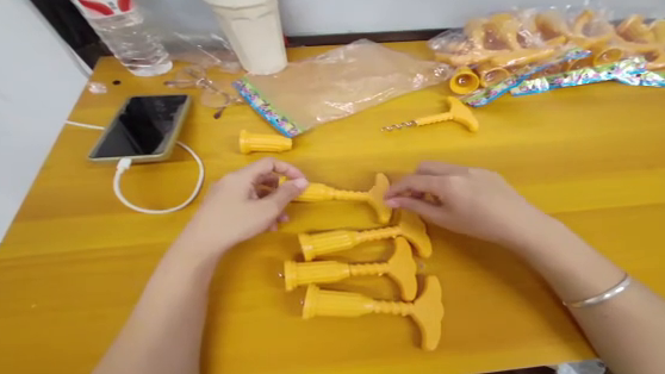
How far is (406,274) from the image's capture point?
318 millimetres

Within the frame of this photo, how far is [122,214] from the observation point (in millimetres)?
393

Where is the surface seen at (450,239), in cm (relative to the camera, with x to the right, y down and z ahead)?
(11.4, 6.6, 34.5)

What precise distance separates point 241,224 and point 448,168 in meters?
0.180

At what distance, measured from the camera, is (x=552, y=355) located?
0.273m

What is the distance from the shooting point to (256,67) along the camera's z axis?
0.545m

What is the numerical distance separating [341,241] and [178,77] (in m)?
0.410

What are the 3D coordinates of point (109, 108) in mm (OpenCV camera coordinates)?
(-282, -132, 531)

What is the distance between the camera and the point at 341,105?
0.466m

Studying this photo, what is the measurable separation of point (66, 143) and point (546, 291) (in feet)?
1.824

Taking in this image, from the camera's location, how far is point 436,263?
1.071ft

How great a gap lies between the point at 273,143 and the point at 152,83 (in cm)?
24.3

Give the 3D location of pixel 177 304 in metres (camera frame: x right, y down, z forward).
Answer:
(-0.108, 0.111, 0.276)

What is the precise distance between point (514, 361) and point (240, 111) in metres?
0.460

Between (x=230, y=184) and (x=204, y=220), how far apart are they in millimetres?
44

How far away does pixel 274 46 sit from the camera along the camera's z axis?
52.0 cm

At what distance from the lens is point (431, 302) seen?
0.990 ft

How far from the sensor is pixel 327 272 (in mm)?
317
